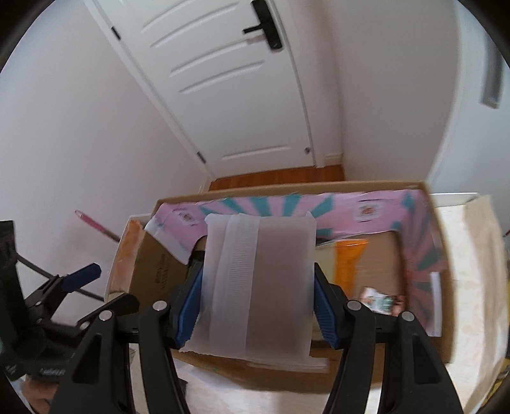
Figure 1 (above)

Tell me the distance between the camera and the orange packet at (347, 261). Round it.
17 centimeters
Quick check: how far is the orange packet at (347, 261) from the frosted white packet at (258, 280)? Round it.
12 centimeters
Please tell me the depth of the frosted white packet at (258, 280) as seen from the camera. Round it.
10 centimeters
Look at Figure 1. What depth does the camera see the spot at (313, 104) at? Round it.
87 centimeters
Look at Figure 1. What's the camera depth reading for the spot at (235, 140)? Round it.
116 centimeters
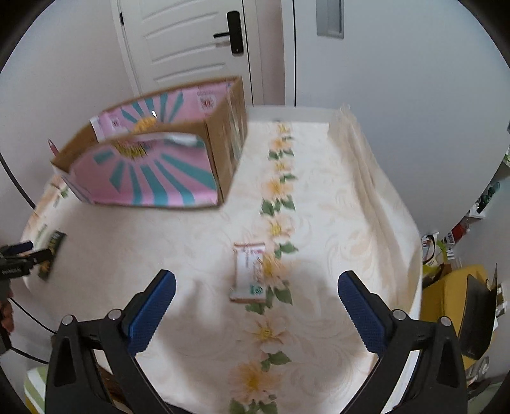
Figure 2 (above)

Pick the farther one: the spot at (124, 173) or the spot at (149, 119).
the spot at (149, 119)
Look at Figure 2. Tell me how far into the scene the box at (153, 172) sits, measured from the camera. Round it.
18 centimeters
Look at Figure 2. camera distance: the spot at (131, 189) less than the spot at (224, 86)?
yes
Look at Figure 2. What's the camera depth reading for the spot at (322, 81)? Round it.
26 centimeters
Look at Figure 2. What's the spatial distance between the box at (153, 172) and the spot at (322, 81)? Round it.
31 centimeters
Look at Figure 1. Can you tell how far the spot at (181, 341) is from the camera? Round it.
7 centimeters
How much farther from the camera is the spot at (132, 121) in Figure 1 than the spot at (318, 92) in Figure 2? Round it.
51 centimeters
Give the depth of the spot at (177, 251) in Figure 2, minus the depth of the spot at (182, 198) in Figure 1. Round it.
-4 centimeters
